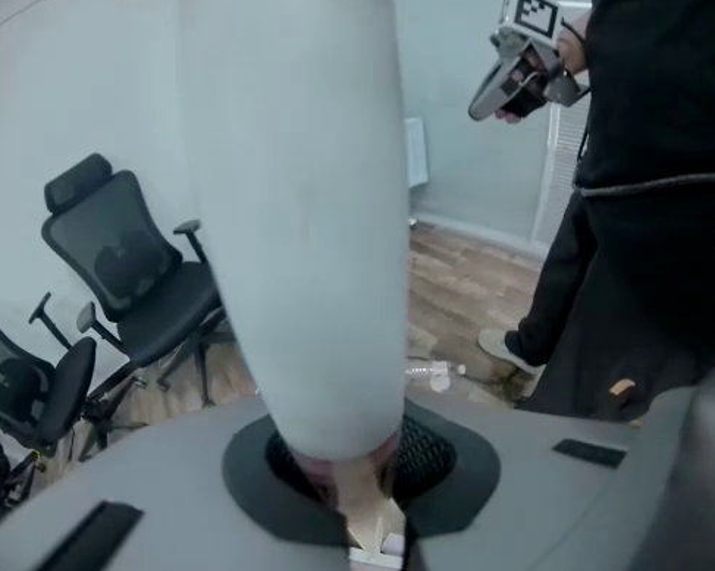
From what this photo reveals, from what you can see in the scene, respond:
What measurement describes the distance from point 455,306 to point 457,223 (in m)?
0.750

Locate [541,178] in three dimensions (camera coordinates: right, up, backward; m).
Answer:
(1.011, 0.569, -0.934)

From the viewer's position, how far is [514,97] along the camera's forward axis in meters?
0.207

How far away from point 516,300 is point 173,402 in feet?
5.927

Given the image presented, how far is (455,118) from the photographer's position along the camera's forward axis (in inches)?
41.37

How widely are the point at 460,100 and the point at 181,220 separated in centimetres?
171.4

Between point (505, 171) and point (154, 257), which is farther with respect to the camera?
point (505, 171)

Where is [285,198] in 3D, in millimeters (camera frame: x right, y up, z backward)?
(-13, 15, -36)

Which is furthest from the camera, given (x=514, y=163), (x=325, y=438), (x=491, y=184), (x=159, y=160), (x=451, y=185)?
(x=451, y=185)

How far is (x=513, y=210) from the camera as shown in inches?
45.79

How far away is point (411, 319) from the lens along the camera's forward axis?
104.9 centimetres

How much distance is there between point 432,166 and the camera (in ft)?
4.493

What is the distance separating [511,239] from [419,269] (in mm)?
657

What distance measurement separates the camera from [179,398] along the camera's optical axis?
0.877 m

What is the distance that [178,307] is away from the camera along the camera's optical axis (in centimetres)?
71.0

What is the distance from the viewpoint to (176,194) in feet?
2.990

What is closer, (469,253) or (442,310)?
(442,310)

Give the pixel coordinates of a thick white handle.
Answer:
[297, 176]
